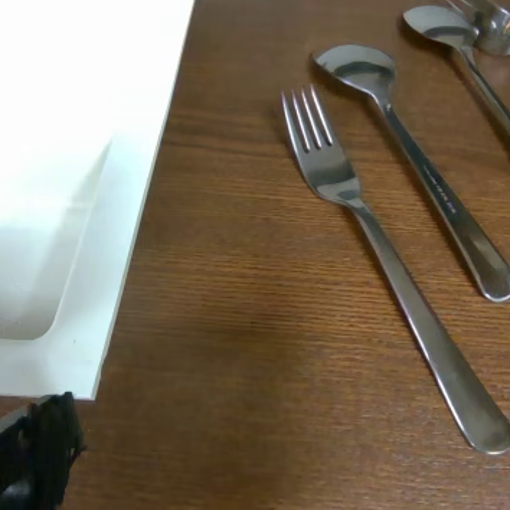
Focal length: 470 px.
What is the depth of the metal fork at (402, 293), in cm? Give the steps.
Actual size: about 20.6 cm
Endpoints: (289, 100), (496, 453)
Size in pixels = sqrt((496 - 289)^2 + (453 - 100)^2) = 409 px
Depth = focal length * actual size / size in pixels = 470 * 20.6 / 409 = 23.7 cm
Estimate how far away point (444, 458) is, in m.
0.18
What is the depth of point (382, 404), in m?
0.19
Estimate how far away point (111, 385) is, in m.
0.19
